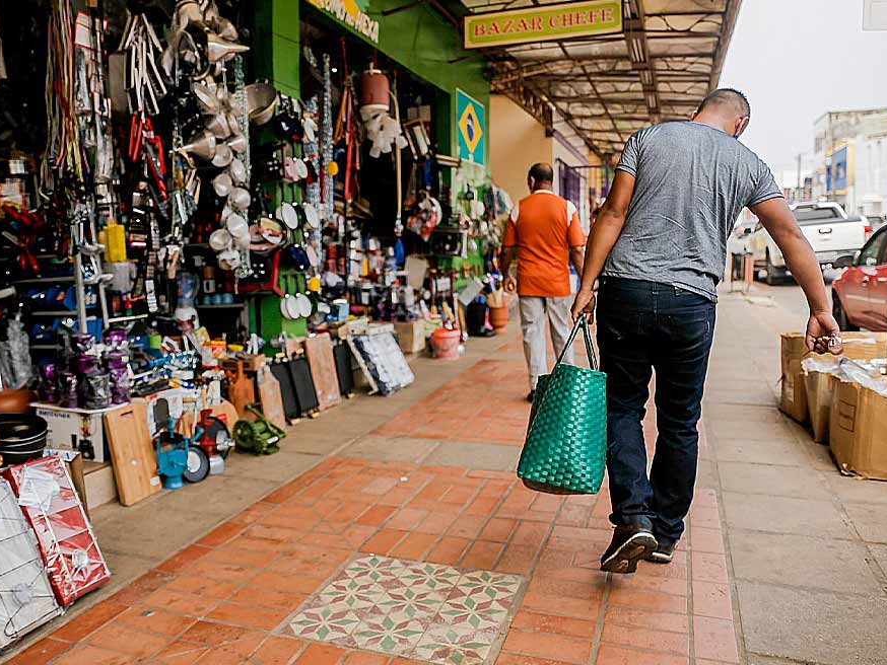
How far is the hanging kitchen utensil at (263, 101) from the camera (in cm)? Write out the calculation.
Endpoints: (261, 82), (261, 124)
Physical size: about 30.7 cm
Size in pixels = 124 - 82 = 42 px
Focal length: about 750 px
Distance from the camera = focal length * physical size / size in pixels = 750 * 30.7 / 42 = 548.2 cm
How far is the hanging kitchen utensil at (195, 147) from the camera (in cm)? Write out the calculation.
Endpoints: (179, 149), (215, 149)
Physical size: about 23.4 cm
Size in pixels = 215 - 179 = 36 px
Distance from the camera = focal length * physical size / size in pixels = 750 * 23.4 / 36 = 487.5 cm
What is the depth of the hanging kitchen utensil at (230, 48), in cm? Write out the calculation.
Endpoints: (207, 34), (248, 50)
Physical size: about 27.9 cm
Size in pixels = sqrt((248 - 207)^2 + (50 - 34)^2) = 44 px
Distance from the camera = focal length * physical size / size in pixels = 750 * 27.9 / 44 = 475.6 cm
